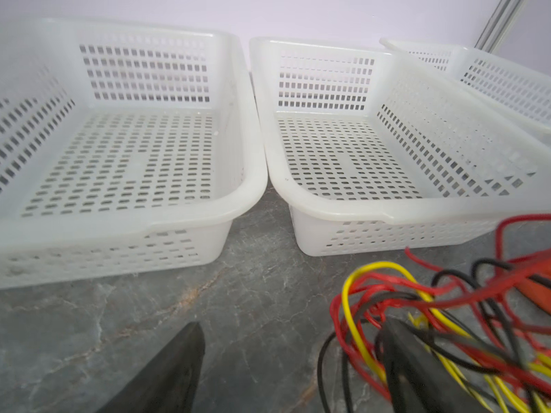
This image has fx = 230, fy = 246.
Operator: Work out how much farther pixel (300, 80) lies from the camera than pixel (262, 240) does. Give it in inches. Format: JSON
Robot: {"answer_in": 5.9}
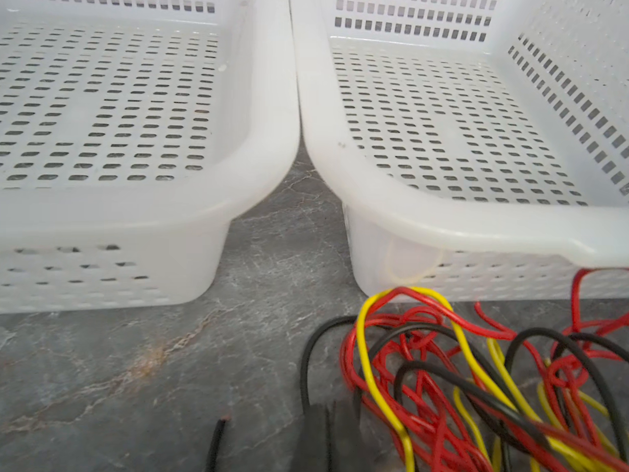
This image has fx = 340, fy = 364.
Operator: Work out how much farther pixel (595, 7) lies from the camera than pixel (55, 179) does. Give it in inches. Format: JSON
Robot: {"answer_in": 2.6}
